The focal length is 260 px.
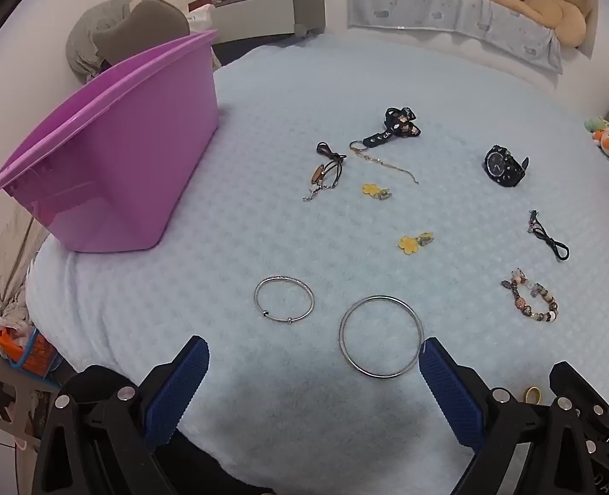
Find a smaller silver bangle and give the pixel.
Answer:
[283, 299]

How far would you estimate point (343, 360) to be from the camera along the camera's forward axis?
0.629ft

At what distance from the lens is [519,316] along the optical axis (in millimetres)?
192

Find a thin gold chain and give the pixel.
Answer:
(387, 164)

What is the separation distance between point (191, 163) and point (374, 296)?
30.1 centimetres

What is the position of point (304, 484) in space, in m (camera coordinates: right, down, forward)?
(-0.002, 0.180, 0.139)

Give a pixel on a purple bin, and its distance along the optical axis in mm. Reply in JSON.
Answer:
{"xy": [114, 158], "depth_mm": 174}

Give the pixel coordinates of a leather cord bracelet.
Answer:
(327, 167)

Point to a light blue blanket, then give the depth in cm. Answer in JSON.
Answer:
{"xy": [271, 108], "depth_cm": 45.0}

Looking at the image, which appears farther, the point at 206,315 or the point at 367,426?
the point at 206,315

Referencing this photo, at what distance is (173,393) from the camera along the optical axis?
0.073 meters

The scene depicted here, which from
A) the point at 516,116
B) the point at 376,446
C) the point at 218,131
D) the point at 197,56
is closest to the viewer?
the point at 376,446

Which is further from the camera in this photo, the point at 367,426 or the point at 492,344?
the point at 492,344

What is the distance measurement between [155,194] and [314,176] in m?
0.188

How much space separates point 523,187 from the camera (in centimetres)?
30.1

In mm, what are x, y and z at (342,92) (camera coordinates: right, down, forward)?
(77, -328, 480)

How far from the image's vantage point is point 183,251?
267 mm

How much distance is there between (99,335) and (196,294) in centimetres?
13.6

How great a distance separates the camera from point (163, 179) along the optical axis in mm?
266

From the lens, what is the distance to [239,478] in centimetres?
14.6

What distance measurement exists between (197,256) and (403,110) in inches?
14.79

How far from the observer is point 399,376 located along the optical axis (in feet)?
0.589

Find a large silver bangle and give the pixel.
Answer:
[380,337]
